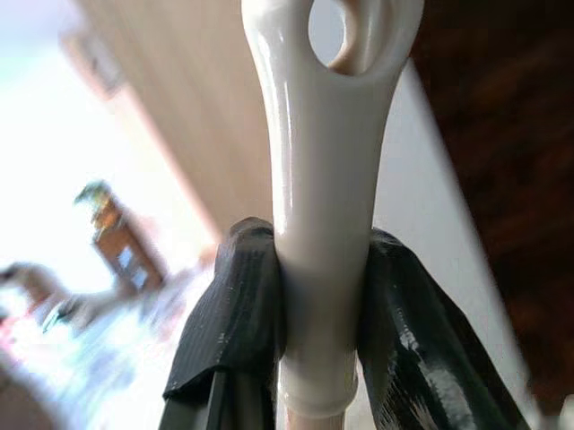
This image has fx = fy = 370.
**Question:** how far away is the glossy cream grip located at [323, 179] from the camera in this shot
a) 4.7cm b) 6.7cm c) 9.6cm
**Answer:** b

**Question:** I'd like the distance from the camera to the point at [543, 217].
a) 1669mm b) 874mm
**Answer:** b

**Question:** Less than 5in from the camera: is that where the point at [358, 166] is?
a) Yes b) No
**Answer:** a

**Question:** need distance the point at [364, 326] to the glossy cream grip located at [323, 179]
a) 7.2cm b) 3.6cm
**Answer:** b

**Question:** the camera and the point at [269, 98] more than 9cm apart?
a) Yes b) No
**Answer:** b

